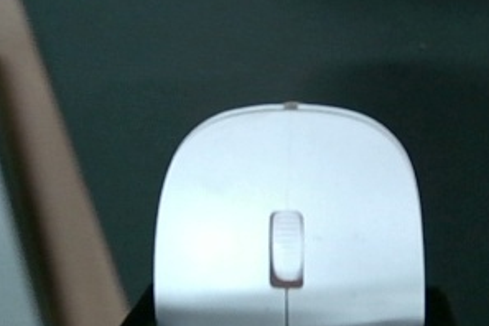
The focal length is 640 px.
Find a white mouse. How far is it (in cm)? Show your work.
Pixel: (290, 251)
Opposite edges: (155, 294), (423, 294)
Apparent size = 423 − 155 = 268 px
Actual size ≈ 5.5 cm
Distance = focal length × actual size ÷ apparent size = 640 × 5.5 ÷ 268 = 13.1 cm
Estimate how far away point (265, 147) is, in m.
0.13
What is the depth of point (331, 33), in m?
0.21
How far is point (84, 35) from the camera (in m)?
0.21
